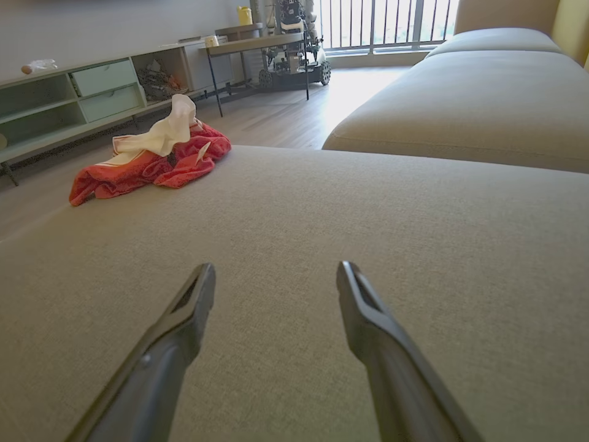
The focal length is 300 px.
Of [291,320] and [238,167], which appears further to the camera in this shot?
[238,167]

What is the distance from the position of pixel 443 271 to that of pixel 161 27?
124.66 inches

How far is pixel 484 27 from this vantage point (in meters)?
2.35

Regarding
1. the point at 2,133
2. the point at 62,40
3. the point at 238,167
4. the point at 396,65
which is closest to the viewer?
the point at 238,167

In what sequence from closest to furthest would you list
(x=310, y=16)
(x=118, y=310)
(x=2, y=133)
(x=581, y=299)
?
(x=581, y=299) → (x=118, y=310) → (x=2, y=133) → (x=310, y=16)

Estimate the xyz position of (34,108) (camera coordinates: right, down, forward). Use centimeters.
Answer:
(-152.9, -66.7, 168.6)

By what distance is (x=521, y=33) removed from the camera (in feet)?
6.02

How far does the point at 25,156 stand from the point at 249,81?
211.4 centimetres

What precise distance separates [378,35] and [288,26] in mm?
1446

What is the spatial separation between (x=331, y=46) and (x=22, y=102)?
344.2 cm

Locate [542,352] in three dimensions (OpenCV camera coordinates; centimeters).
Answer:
(13.3, 7.0, 16.3)

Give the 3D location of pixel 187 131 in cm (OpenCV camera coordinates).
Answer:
(-15.0, -12.6, 42.4)

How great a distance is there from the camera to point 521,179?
0.33 m

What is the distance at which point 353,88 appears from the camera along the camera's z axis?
9.109 feet

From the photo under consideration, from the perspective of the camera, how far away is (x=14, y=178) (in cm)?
158.6

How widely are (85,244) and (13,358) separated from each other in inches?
5.15

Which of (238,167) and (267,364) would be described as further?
(238,167)

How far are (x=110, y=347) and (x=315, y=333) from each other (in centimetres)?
15.0

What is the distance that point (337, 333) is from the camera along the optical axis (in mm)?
187

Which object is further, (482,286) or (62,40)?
(62,40)

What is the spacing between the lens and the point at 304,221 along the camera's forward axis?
0.953 ft

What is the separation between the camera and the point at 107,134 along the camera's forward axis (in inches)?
91.03

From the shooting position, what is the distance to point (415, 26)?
351.3 cm
